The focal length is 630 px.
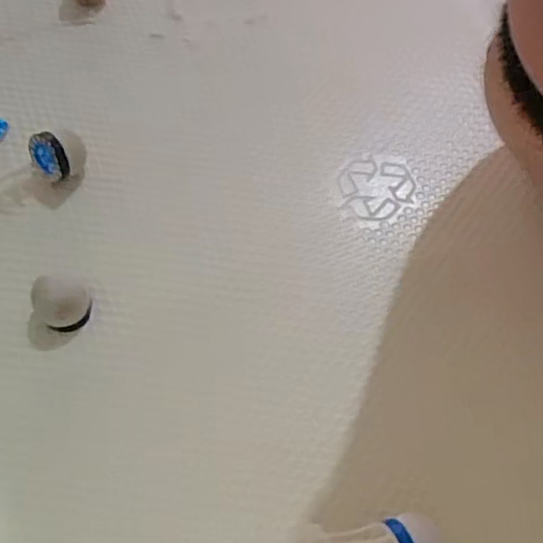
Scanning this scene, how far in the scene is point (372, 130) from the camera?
362 mm

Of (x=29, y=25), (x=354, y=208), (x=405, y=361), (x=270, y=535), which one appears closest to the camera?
(x=270, y=535)

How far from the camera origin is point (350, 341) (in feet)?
1.008

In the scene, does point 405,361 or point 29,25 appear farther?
point 29,25

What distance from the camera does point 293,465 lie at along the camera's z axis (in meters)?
0.285

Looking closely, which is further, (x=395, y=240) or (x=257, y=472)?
(x=395, y=240)

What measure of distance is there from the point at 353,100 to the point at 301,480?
216 millimetres

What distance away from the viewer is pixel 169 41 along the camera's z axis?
389 millimetres

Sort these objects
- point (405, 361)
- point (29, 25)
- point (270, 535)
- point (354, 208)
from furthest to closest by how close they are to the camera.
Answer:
point (29, 25)
point (354, 208)
point (405, 361)
point (270, 535)

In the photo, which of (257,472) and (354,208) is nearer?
(257,472)

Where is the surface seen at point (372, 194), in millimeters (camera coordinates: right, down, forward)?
(55, -42, 342)

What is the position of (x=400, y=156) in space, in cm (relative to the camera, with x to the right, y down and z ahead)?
(7.3, -6.5, 35.2)

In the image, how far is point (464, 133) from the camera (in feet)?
1.179

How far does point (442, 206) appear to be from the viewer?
1.107 ft

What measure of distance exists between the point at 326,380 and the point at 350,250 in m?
0.069

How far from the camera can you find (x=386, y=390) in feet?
0.978

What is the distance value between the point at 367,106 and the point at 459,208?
0.275ft

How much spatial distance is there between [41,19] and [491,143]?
28.4 centimetres

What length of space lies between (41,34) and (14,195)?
0.120m

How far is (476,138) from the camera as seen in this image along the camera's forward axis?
1.173 ft

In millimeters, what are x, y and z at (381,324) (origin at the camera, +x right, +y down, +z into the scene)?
(54, 26, 311)

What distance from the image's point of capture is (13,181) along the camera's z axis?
1.101ft
